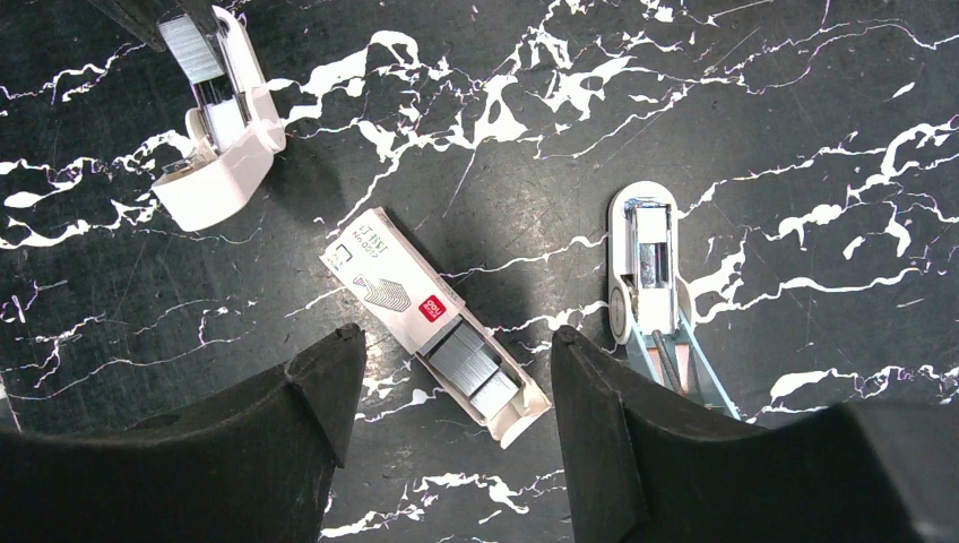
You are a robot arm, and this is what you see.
Measured along the approach axis, the fingertips are short of the small white staple box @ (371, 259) by 45 millimetres.
The off-center distance of the small white staple box from the gripper centerline is 34 millimetres left.
